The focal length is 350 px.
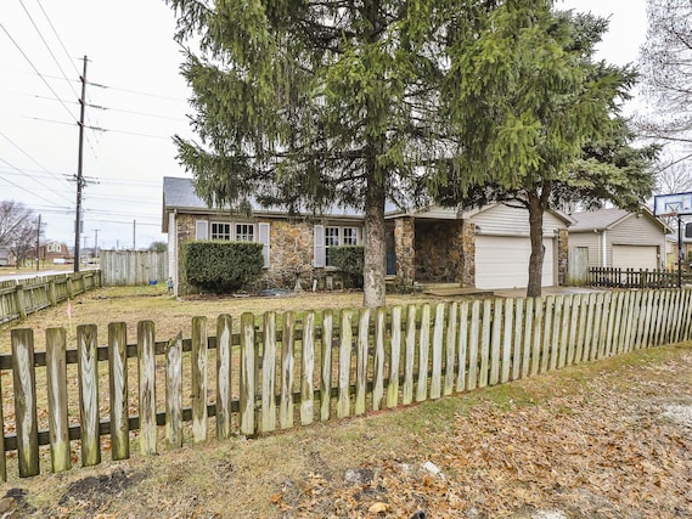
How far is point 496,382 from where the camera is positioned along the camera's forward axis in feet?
13.1

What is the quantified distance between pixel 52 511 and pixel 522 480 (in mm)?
2872

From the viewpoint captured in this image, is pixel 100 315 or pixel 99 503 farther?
pixel 100 315

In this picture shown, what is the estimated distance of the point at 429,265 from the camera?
14.8m

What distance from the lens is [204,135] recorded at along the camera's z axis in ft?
16.4

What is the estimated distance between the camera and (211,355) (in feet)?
15.0

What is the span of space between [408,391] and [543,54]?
3.79 meters

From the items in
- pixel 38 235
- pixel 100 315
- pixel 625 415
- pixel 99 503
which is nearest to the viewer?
pixel 99 503

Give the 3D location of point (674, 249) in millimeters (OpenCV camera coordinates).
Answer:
(32689, -972, 34923)

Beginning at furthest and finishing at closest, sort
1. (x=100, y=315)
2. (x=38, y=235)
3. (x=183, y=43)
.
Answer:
(x=38, y=235)
(x=100, y=315)
(x=183, y=43)

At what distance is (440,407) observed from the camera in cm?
342

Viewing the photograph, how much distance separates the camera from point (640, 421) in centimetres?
330

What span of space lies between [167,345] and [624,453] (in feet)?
11.8

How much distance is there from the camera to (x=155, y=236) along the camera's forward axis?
245 feet

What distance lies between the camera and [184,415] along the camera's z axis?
8.61 ft

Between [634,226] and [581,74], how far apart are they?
1865 centimetres

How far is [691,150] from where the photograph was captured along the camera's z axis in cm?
916

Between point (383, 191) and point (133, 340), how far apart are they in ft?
16.3

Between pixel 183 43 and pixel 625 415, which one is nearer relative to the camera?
pixel 625 415

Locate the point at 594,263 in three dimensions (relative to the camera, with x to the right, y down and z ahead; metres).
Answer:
(12.38, 0.18, 17.53)

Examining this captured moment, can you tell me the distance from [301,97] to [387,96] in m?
1.07

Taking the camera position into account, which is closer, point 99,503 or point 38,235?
point 99,503

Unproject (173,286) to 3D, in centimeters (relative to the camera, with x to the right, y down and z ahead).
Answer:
(-643, 99, 1316)
